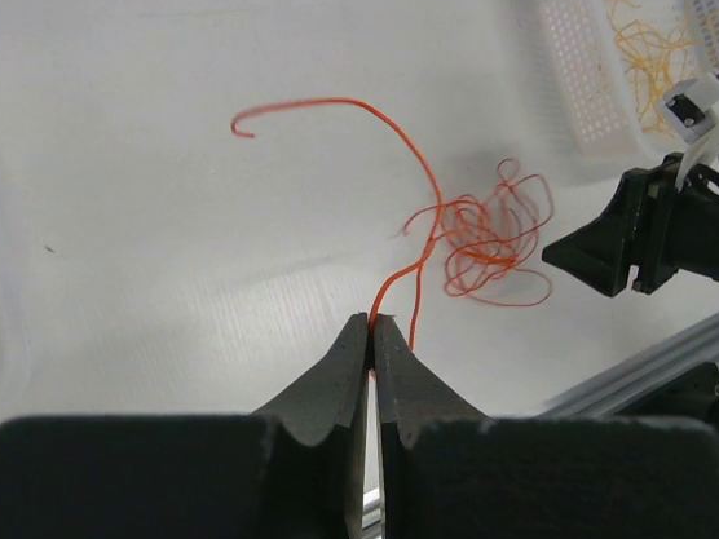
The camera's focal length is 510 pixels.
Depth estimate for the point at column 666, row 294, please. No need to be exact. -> Roughly 62 centimeters
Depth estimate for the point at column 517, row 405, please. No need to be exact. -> Roughly 52 centimeters
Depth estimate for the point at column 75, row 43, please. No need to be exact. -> Roughly 41 centimeters
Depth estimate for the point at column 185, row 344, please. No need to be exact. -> Roughly 41 centimeters
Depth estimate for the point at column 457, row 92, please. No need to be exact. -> Roughly 54 centimeters
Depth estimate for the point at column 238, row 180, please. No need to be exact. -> Roughly 44 centimeters
